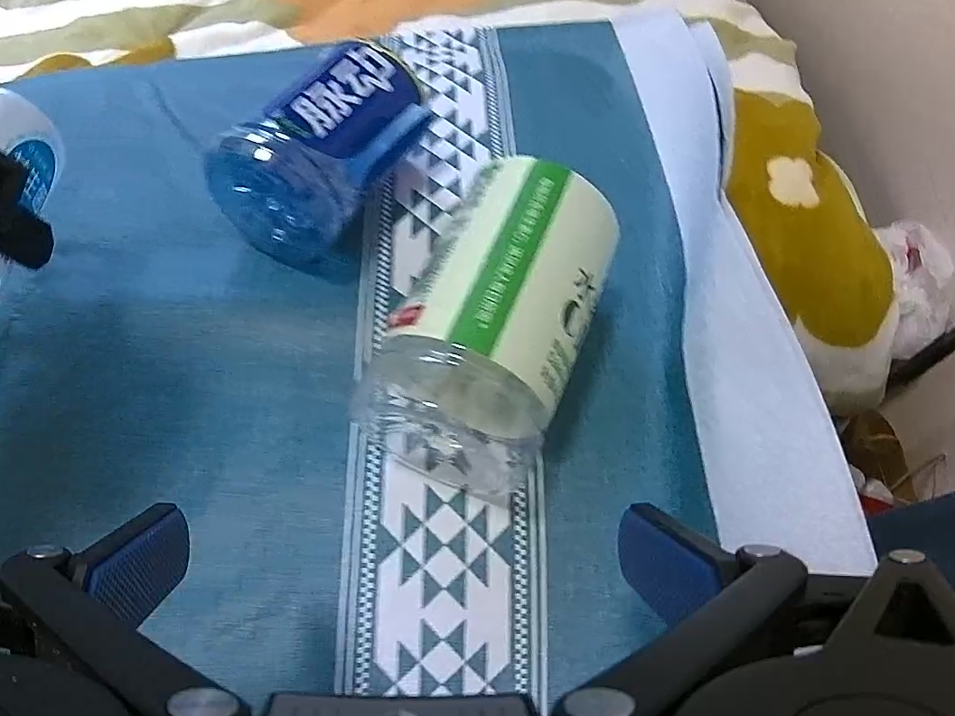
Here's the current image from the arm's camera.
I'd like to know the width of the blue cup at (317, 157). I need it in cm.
5.4 cm

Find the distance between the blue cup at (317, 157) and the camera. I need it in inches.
9.8 in

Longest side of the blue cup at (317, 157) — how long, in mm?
104 mm

